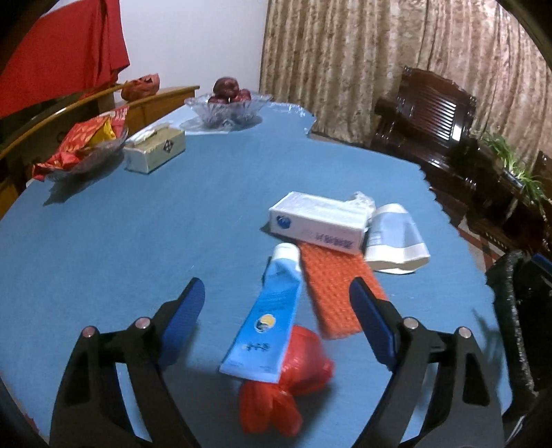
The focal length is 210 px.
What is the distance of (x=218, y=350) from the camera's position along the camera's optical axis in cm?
14.9

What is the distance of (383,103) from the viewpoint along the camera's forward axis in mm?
989

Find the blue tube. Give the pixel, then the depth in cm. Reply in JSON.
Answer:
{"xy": [272, 317], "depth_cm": 14.9}

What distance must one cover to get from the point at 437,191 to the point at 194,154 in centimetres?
131.3

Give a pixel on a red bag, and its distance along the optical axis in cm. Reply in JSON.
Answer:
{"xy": [293, 382], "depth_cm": 10.9}

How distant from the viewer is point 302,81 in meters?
1.85

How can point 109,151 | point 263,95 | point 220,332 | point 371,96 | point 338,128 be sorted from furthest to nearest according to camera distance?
point 338,128 → point 371,96 → point 263,95 → point 109,151 → point 220,332

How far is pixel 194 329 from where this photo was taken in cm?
16.0

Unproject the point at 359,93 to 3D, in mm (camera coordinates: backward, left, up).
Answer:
(-1662, -795, 1294)

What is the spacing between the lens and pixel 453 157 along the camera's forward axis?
1198 millimetres

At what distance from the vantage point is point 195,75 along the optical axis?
138.2 cm

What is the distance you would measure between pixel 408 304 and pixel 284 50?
2519 millimetres

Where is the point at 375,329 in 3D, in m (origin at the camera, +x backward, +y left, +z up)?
(-0.075, -0.042, -0.044)

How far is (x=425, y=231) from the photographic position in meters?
0.28

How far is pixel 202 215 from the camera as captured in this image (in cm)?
27.2

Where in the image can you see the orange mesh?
(338,286)

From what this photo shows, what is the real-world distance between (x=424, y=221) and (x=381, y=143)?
103.2cm

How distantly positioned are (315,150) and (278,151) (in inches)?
3.23

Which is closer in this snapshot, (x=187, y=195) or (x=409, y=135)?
(x=187, y=195)

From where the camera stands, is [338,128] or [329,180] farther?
[338,128]
